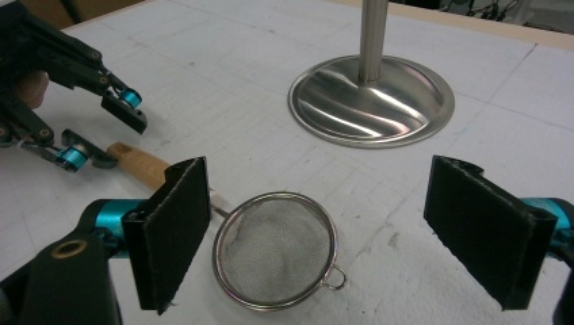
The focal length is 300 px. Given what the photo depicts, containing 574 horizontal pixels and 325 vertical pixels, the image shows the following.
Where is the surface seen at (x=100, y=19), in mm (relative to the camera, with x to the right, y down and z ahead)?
(-334, -256, 524)

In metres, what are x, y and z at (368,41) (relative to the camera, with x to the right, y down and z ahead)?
(0.066, -0.098, 0.237)

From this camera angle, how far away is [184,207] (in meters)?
0.083

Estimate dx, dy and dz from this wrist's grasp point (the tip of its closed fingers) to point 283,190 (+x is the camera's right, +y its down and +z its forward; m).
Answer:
(-0.011, 0.013, 0.094)

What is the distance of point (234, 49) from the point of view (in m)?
0.376

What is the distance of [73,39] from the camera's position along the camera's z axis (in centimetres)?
23.2

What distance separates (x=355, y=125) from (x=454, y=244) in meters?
0.161

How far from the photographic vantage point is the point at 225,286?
0.158 metres

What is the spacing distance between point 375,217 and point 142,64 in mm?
348

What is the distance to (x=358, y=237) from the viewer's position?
0.176m

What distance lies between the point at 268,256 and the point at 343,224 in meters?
0.050

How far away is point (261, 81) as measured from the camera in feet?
1.023

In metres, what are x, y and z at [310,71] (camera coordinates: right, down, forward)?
(0.025, -0.096, 0.310)

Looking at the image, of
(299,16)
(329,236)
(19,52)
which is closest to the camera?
(329,236)

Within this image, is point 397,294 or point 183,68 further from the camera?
point 183,68

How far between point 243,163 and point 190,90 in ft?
0.452

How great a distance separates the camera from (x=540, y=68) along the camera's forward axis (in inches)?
10.71

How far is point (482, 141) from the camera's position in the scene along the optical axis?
21.8 cm

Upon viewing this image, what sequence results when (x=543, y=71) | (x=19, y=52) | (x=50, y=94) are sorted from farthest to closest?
(x=50, y=94)
(x=543, y=71)
(x=19, y=52)

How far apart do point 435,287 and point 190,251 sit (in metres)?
0.130

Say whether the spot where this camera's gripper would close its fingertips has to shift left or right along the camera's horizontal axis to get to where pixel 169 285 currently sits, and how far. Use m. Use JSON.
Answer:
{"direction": "left", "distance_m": 0.038}

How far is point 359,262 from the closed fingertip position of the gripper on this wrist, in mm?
79

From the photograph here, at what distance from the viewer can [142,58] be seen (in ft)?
1.272

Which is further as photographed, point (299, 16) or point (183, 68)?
point (299, 16)

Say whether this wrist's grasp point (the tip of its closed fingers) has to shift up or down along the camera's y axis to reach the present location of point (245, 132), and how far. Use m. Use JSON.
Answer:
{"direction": "up", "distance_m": 0.033}

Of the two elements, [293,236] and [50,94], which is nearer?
[293,236]

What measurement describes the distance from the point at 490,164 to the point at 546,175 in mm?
32
